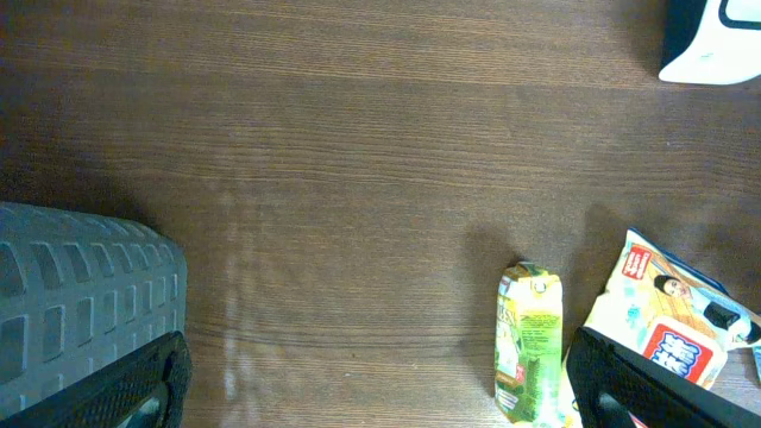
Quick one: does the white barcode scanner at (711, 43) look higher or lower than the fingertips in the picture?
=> In the picture, the white barcode scanner at (711, 43) appears higher than the fingertips.
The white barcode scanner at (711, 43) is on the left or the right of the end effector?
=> Pretty sure it's right.
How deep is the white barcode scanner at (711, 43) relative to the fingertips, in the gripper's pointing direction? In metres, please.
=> 0.298 metres along the approach axis.
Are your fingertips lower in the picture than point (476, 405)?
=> No.
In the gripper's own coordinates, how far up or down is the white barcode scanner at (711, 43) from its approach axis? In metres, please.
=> Move the gripper 0.060 metres up.
